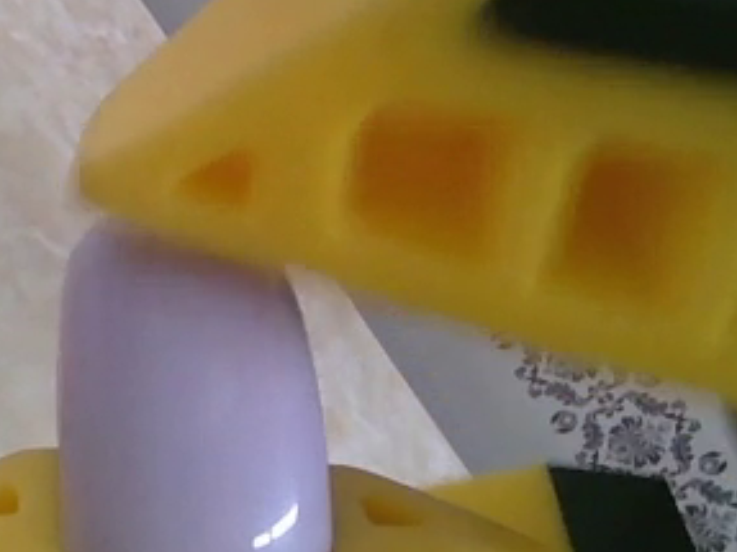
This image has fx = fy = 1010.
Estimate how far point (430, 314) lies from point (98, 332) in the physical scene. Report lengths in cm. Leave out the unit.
2.4
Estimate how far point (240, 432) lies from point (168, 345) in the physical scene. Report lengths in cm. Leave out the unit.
0.8
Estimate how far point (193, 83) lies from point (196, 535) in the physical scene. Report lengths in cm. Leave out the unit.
3.0
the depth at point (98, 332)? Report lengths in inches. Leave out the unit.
2.9
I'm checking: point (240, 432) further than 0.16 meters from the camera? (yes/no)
no
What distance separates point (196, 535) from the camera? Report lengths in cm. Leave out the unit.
6.6
